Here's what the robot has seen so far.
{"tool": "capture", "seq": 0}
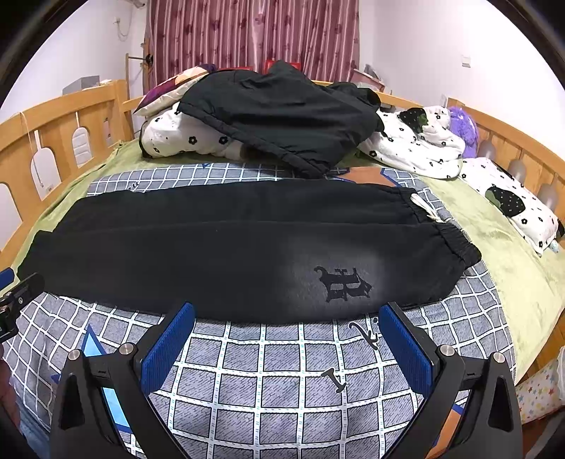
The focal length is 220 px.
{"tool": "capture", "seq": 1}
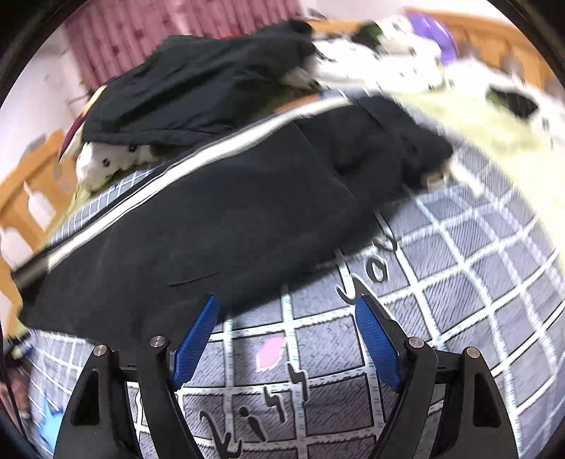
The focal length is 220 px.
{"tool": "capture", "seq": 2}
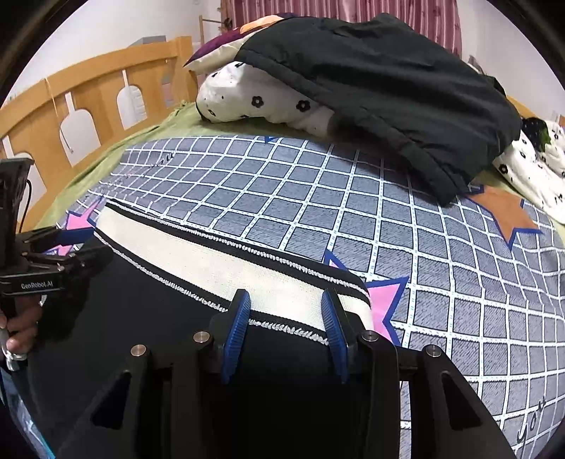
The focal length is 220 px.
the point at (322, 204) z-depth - 0.245 metres
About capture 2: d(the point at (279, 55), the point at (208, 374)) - 0.409 metres
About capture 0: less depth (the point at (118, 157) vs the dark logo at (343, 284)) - The dark logo at (343, 284)
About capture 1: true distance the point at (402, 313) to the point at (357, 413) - 0.066 metres
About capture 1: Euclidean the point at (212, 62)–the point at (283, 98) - 0.219 metres
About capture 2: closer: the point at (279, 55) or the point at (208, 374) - The point at (208, 374)
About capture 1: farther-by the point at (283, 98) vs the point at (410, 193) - 0.278 metres
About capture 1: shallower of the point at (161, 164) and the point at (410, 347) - The point at (410, 347)
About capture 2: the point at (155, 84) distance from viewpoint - 0.606 metres
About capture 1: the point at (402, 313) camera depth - 0.114 metres
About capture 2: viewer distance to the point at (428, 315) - 0.145 metres
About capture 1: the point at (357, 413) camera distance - 0.084 metres
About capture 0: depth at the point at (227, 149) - 0.586 metres
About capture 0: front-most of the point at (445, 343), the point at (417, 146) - The point at (445, 343)
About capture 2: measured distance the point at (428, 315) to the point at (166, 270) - 0.215 metres
